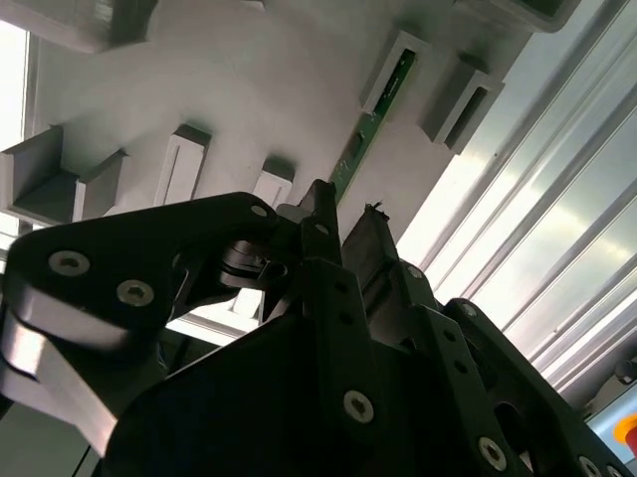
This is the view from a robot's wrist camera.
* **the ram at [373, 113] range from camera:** 0.182m
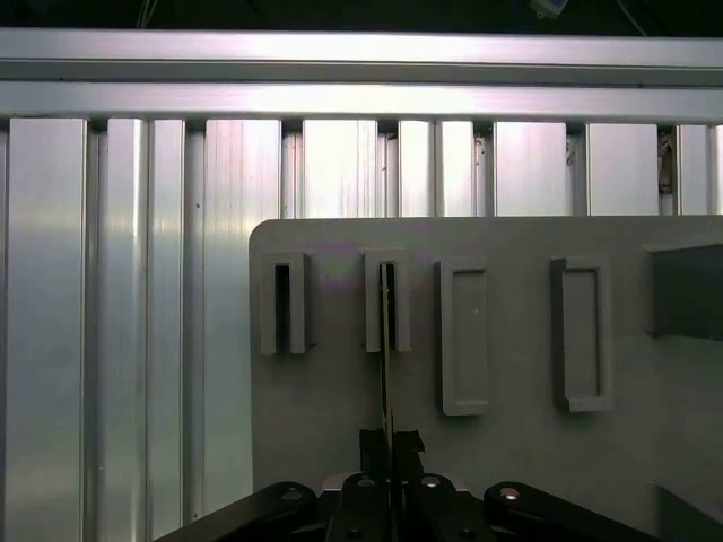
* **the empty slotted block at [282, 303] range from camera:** 0.163m
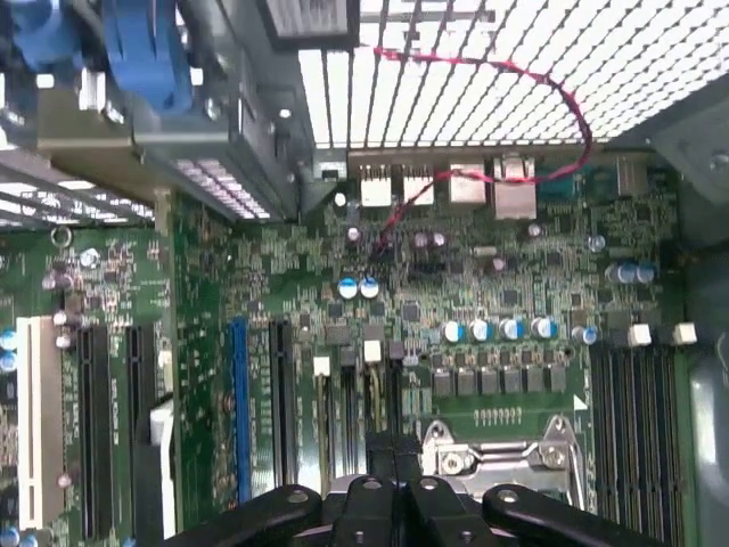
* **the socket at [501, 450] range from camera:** 0.199m
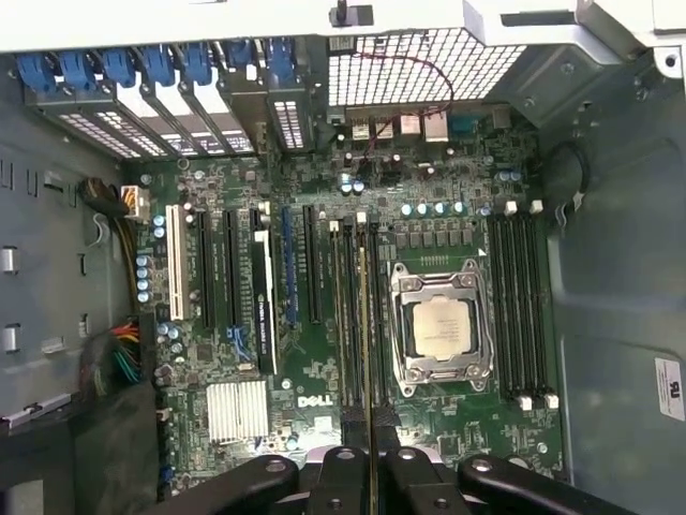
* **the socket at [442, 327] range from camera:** 0.326m
